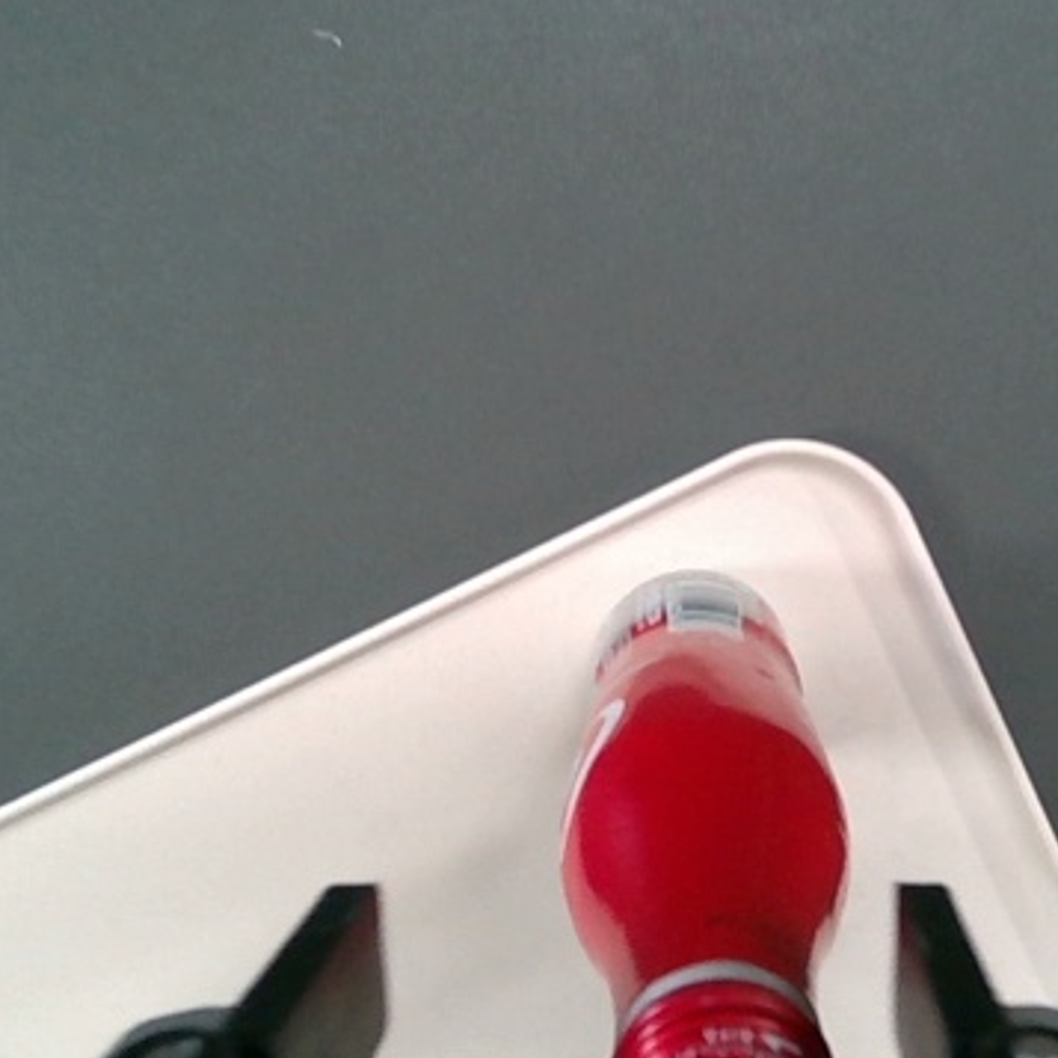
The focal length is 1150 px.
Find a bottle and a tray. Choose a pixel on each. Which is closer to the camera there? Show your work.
Bottle: pixel (703, 831), depth ≈ 16.7 cm
Tray: pixel (125, 896), depth ≈ 31.5 cm
Compare the depths: 16.7 < 31.5
Answer: bottle
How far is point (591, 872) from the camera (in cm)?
17.2
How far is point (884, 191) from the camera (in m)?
0.292
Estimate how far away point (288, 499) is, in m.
0.298
